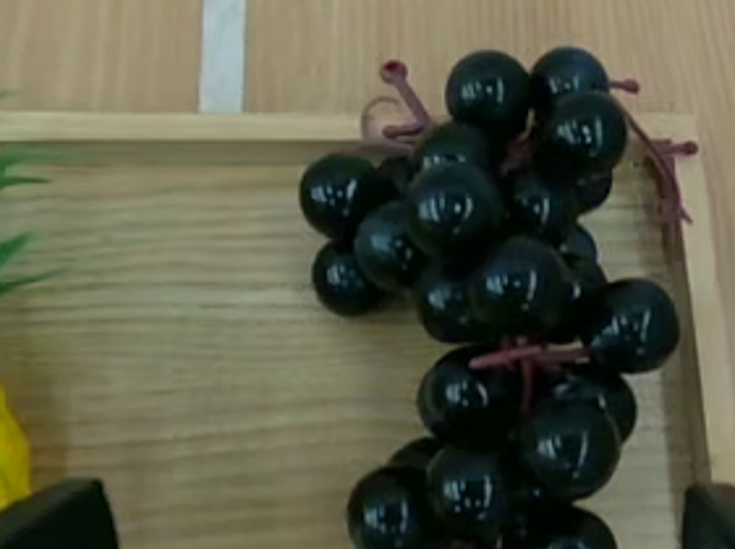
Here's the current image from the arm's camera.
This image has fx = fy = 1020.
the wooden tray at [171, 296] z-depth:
0.269 m
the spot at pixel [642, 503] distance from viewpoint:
0.247 m
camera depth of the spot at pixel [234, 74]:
0.298 m
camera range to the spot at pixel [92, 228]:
0.276 m
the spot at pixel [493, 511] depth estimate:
0.204 m
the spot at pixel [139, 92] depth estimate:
0.297 m
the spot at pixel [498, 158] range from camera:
0.231 m
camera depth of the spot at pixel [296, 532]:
0.250 m
